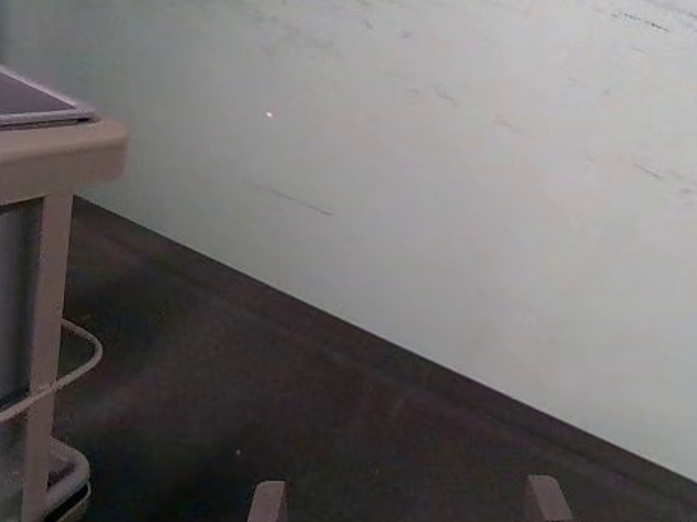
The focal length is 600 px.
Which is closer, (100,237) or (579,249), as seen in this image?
(100,237)

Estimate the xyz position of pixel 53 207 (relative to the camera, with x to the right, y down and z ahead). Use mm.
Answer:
(-77, -14, 159)

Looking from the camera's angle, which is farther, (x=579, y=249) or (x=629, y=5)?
(x=579, y=249)

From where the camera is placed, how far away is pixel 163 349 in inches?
13.84

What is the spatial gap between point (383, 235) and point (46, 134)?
593 millimetres

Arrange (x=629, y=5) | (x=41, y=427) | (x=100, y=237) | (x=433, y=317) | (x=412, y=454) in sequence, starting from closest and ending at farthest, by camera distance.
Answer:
(x=41, y=427) → (x=412, y=454) → (x=100, y=237) → (x=629, y=5) → (x=433, y=317)

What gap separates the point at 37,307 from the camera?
0.17 m

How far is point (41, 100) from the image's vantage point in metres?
0.18

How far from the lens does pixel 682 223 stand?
61.5cm

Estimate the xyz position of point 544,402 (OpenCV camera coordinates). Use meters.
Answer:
(0.245, 0.178, 0.736)

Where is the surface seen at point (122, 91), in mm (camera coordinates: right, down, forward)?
(-292, -219, 786)

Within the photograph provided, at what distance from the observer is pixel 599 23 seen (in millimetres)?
582

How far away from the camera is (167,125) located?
78.0cm

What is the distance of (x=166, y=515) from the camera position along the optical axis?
0.843 ft

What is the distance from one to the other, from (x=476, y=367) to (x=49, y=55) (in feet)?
2.27

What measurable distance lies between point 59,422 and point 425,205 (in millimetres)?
495

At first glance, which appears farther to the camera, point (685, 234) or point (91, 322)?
point (685, 234)

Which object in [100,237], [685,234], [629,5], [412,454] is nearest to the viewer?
[412,454]

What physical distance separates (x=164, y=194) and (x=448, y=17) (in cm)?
43.4

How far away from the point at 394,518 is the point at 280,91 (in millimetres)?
546

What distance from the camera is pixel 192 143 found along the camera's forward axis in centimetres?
77.7

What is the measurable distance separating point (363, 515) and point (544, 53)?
0.50 meters

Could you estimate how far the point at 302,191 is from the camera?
748 mm
